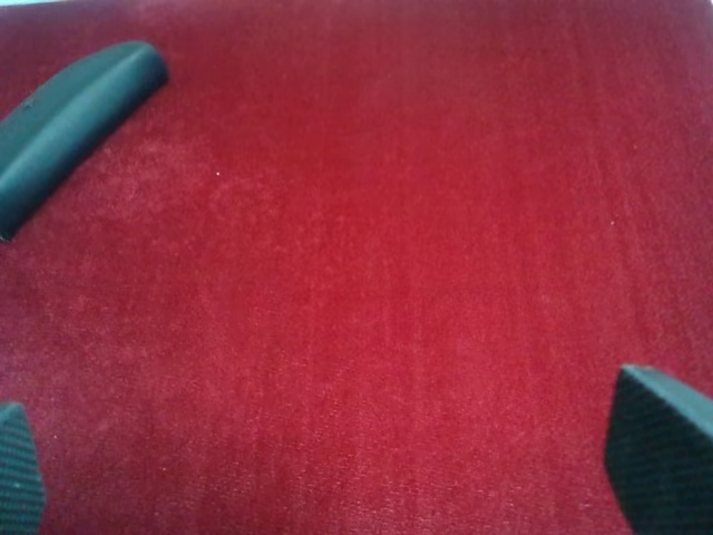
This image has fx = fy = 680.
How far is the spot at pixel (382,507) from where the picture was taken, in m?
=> It's 0.358 metres away.
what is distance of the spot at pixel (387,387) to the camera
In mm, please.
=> That's 394 millimetres.
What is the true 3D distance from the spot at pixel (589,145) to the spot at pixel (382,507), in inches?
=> 11.4 inches or so.
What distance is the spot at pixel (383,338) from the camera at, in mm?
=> Roughly 411 millimetres.
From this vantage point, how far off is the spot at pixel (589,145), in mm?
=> Approximately 484 millimetres.
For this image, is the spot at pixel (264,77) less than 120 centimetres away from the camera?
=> Yes
